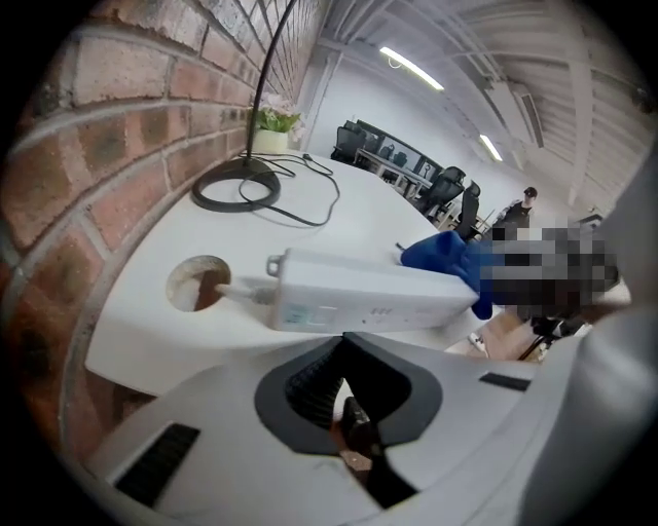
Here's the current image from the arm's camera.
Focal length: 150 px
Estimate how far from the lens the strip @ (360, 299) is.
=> ~95 mm
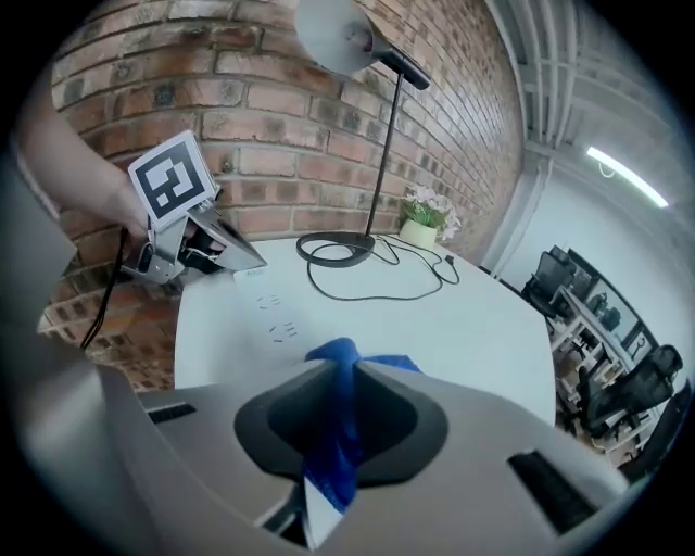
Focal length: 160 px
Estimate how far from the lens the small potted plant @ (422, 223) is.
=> ~502 mm
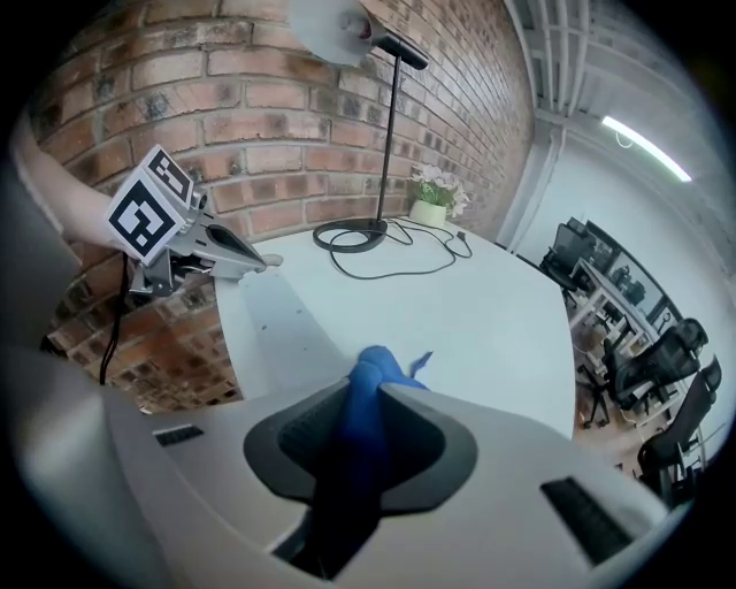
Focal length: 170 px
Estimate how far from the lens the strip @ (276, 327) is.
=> ~184 mm
